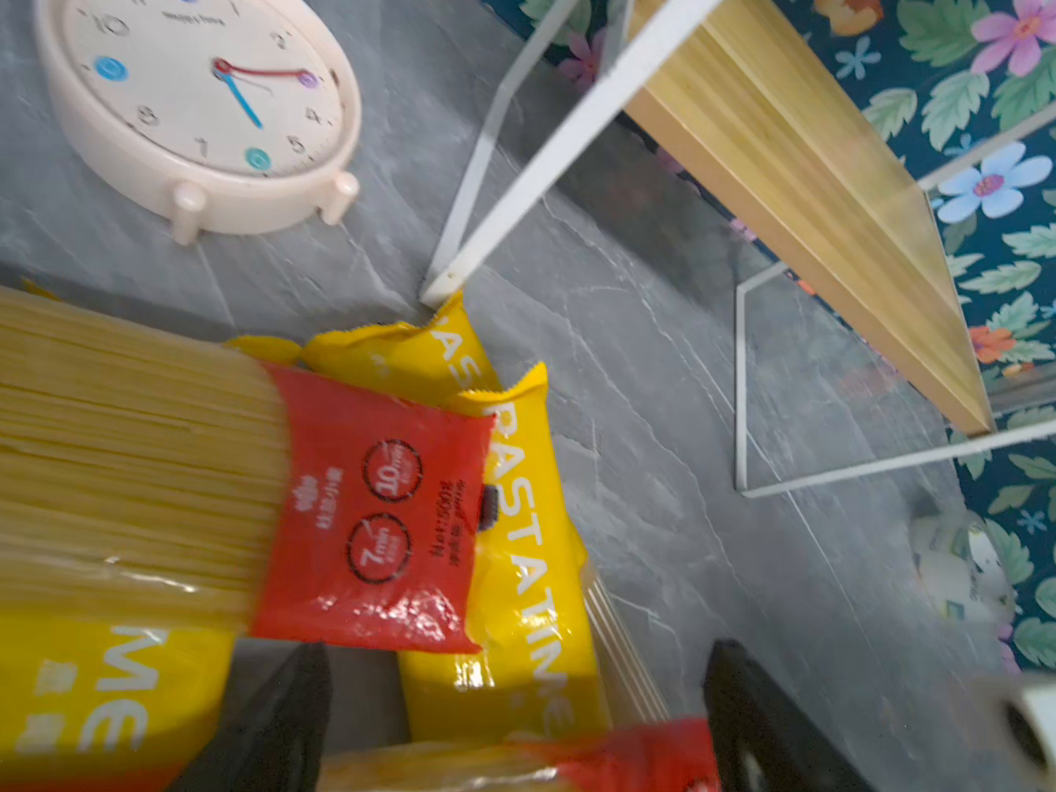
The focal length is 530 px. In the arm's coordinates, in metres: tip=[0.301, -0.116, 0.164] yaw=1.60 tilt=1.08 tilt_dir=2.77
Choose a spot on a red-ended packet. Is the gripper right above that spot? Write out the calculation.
Red-ended packet: pixel (36, 452)
Going straight down, the gripper lands at: (285, 676)
Gap right in the picture ~ -0.089 m
Gap up in the picture ~ 0.053 m
Picture right, in the arm's axes = (cos(yaw), sin(yaw)) = (cos(1.60), sin(1.60)) = (-0.029, 1.000)
Picture up, in the arm's axes = (-sin(yaw), cos(yaw)) = (-1.000, -0.029)
Move = gap right * picture right + gap up * picture up = -0.089 * (-0.029, 1.000) + 0.053 * (-1.000, -0.029) = (-0.050, -0.091) m
Target = tip + move = (0.301, -0.116) + (-0.050, -0.091) = (0.251, -0.207) m
Distance to move = sqrt((-0.050)**2 + (-0.091)**2) = 0.104 m
Lined up (within 0.02 m)? 0.104 >= 0.02, so no
